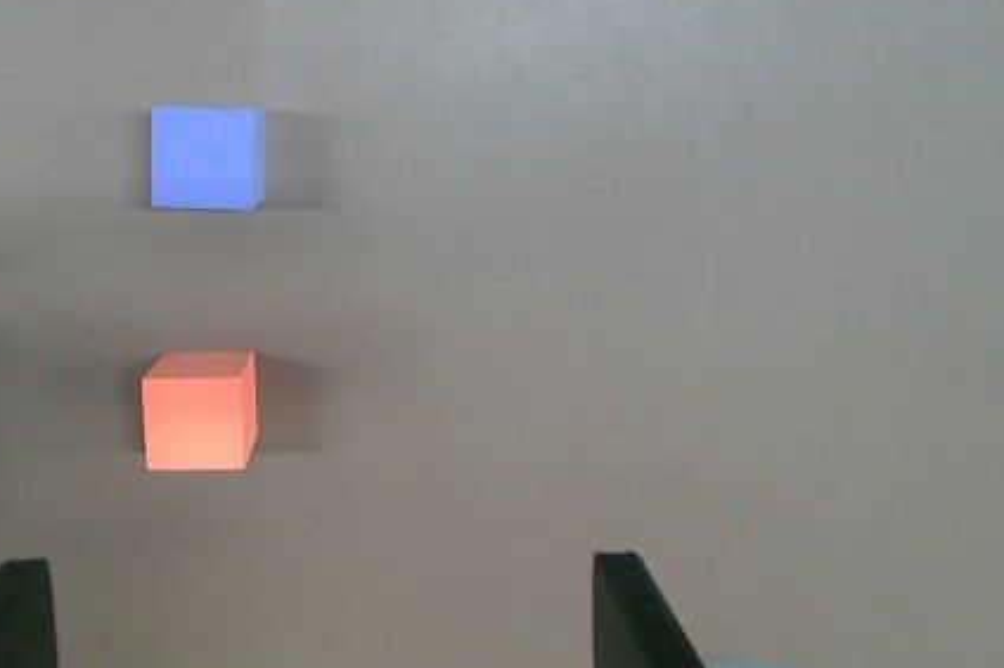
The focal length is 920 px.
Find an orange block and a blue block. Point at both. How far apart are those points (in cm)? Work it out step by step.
Orange block: pixel (197, 394), depth ≈ 56.9 cm
Blue block: pixel (207, 150), depth ≈ 54.2 cm
Gap in the image plane ≈ 14.9 cm
Depth gap = 56.9 − 54.2 = 2.7 cm
Total distance = √(gap in the image plane² + depth gap²) = √(14.9² + 2.7²) = 15.1 cm
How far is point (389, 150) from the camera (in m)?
0.603
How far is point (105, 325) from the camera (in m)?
0.625
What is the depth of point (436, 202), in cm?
60.9
